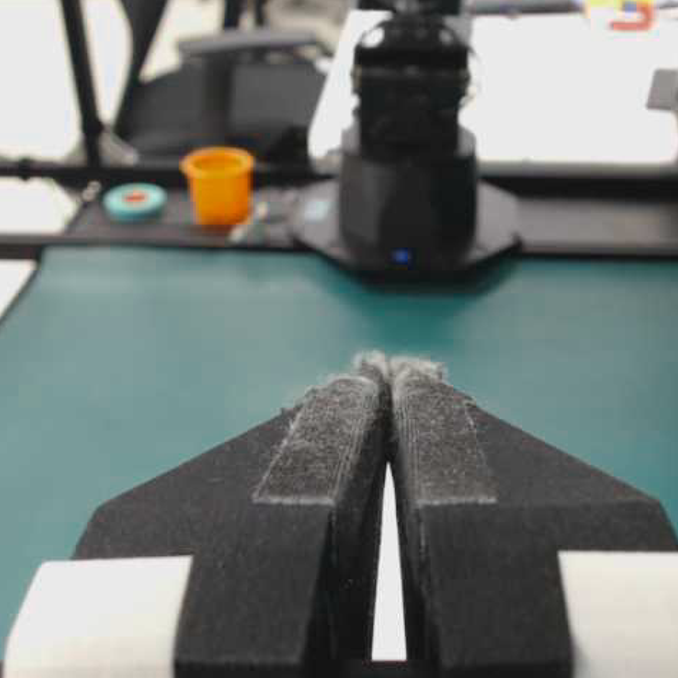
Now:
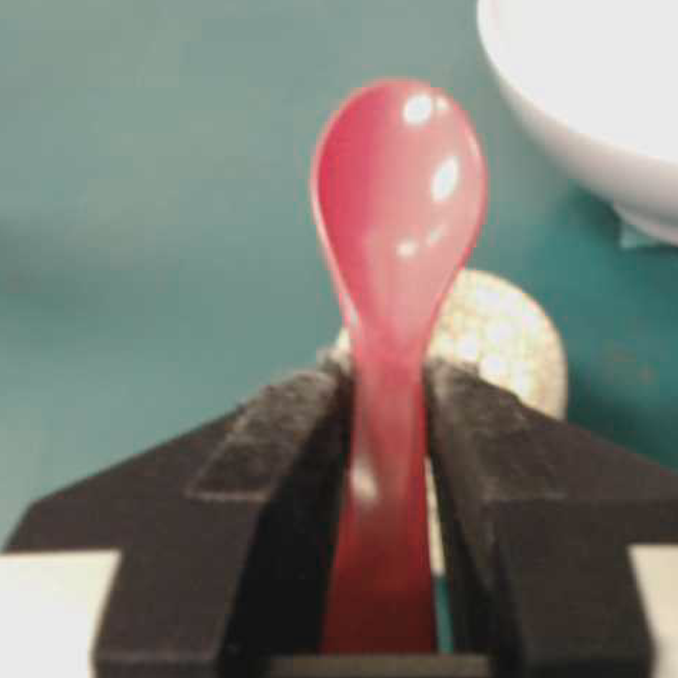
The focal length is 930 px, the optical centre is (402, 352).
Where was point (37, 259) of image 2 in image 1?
out of view
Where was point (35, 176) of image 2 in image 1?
out of view
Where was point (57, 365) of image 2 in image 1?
out of view
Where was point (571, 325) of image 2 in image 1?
out of view
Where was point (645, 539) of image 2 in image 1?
on the gripper
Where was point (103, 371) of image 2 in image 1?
out of view
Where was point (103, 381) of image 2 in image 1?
out of view
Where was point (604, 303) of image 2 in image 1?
out of view
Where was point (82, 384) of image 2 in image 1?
out of view
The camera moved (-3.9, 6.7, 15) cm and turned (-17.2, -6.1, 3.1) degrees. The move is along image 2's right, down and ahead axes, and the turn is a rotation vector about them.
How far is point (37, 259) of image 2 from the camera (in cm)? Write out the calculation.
Match in image 1: out of view, so can't triangulate
Estimated depth ≈ 33.2 cm
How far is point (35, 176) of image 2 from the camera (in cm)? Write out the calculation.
Match in image 1: out of view, so can't triangulate
Estimated depth ≈ 36.2 cm
